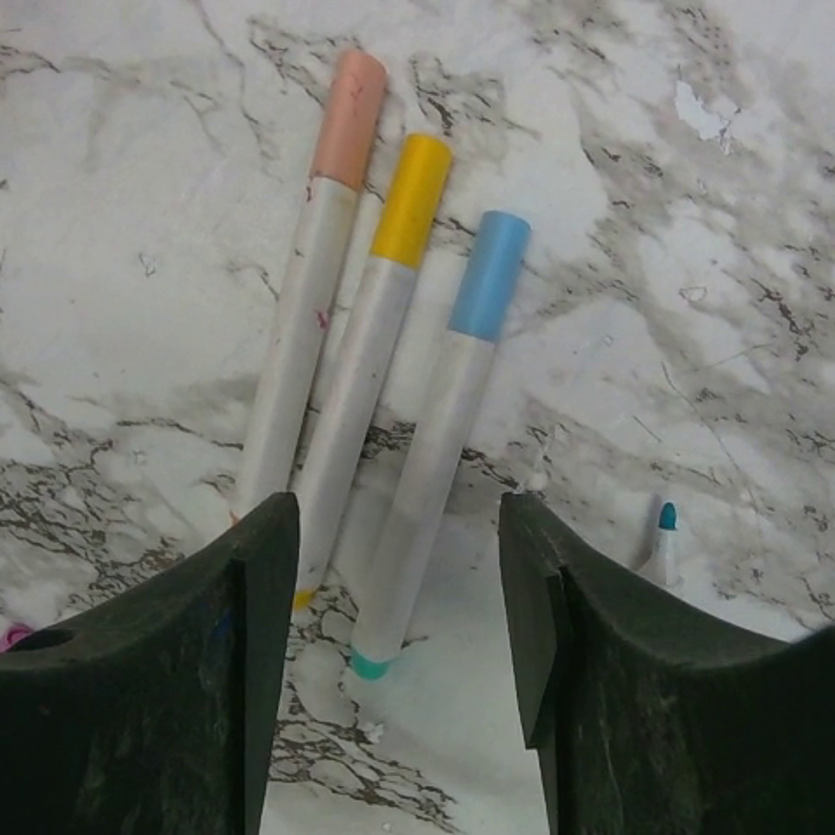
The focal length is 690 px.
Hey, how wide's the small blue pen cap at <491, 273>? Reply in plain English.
Somewhere near 0.5 inches.

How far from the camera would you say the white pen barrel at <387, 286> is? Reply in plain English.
Depth: 6.5 inches.

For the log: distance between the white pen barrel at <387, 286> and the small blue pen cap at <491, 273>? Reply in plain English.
Roughly 1.0 inches.

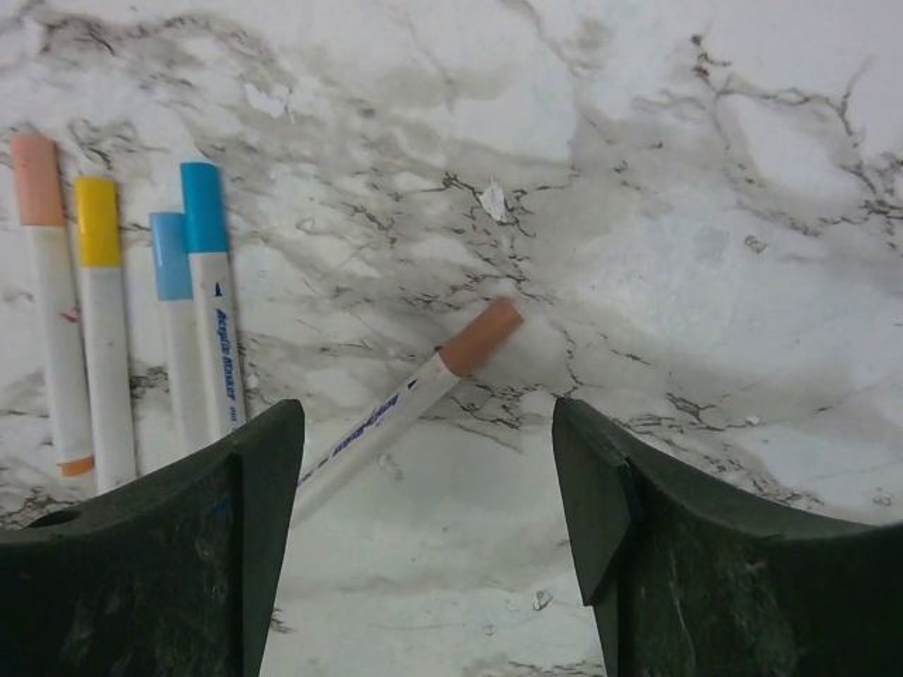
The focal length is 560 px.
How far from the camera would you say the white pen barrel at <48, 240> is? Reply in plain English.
Depth: 7.6 inches.

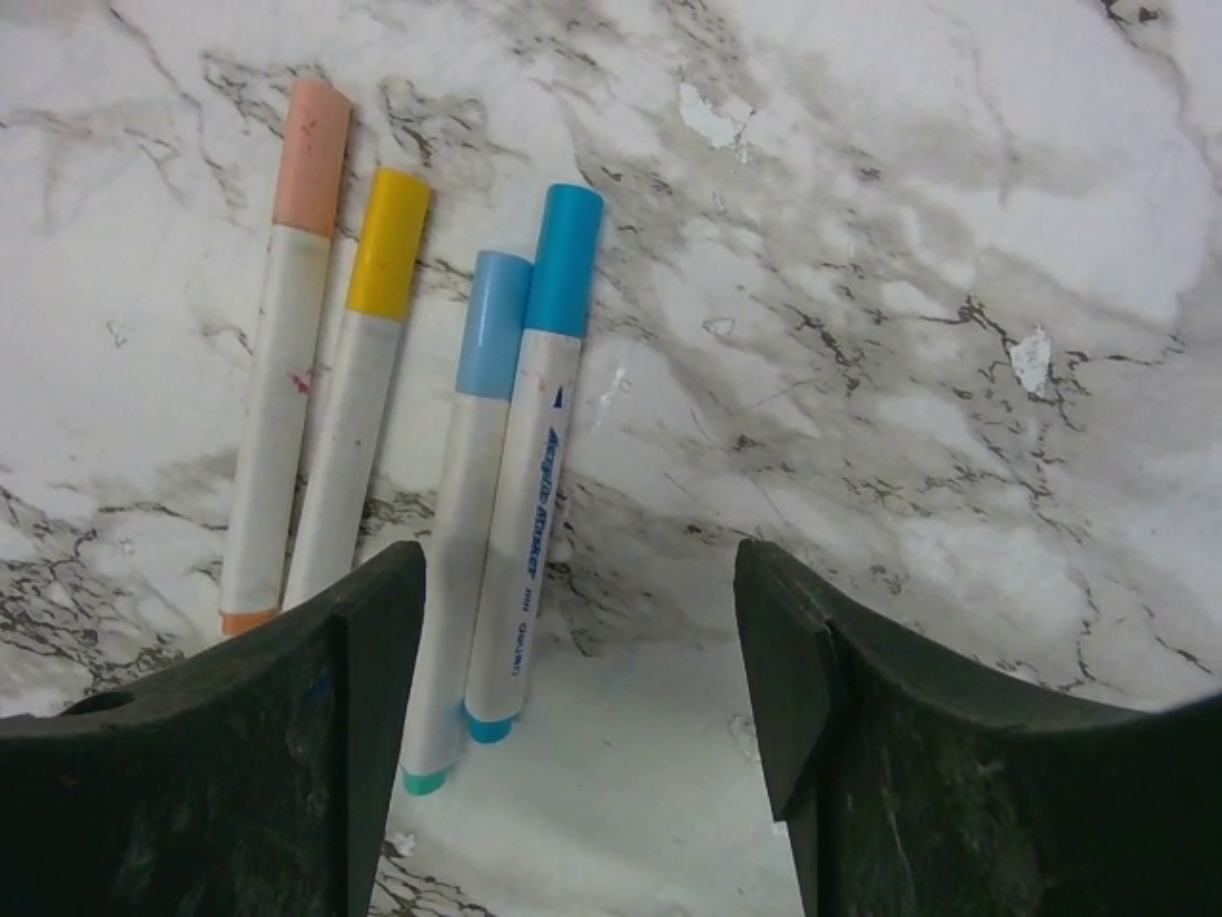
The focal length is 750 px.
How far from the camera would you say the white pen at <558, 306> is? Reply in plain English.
Depth: 6.2 inches.

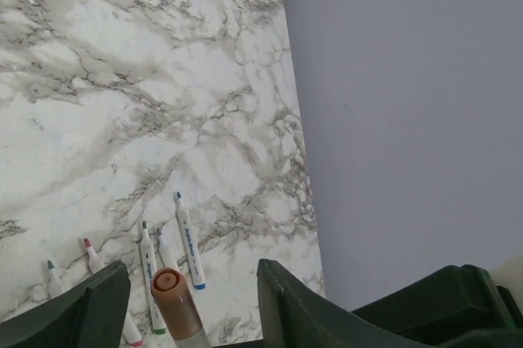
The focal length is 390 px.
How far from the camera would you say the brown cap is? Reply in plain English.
Depth: 5.2 inches.

